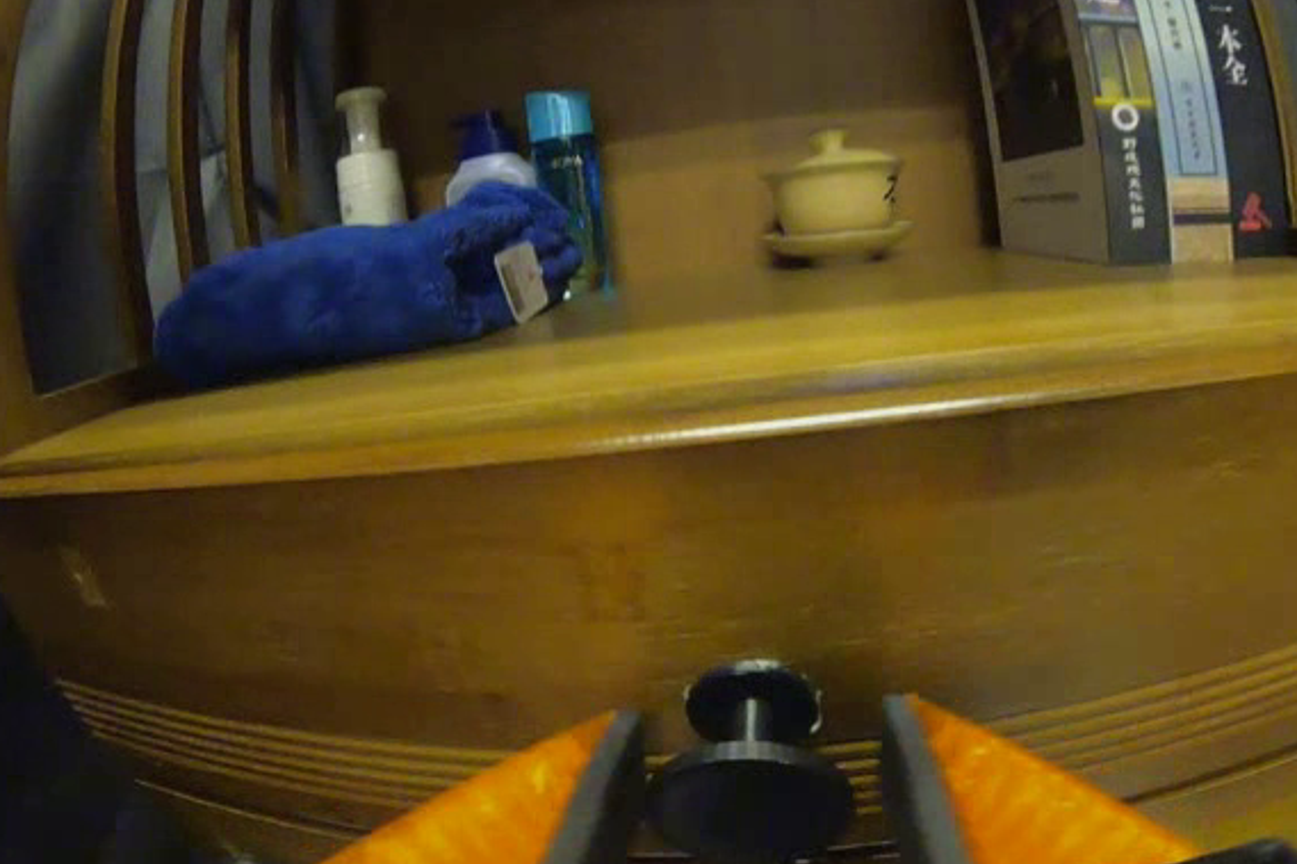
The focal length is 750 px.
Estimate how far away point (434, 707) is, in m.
0.164
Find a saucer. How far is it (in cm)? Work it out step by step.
Position in the image: (812, 247)
Endpoints: (772, 250), (904, 236)
Apparent span = sqrt((904 - 772)^2 + (250 - 236)^2) = 133 px
True span: about 7.4 cm
Distance from the camera = focal length * true span / apparent span = 750 * 7.4 / 133 = 41.7 cm
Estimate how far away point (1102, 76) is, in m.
0.258
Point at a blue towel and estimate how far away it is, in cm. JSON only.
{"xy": [345, 292], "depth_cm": 25.6}
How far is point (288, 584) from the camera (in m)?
0.157
